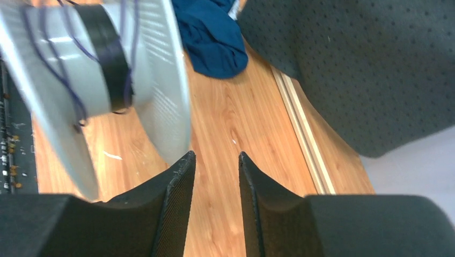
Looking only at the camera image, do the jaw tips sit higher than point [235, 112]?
no
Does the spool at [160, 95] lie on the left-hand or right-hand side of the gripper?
left
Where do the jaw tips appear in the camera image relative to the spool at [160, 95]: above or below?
below
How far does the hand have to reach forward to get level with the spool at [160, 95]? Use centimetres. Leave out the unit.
4.1
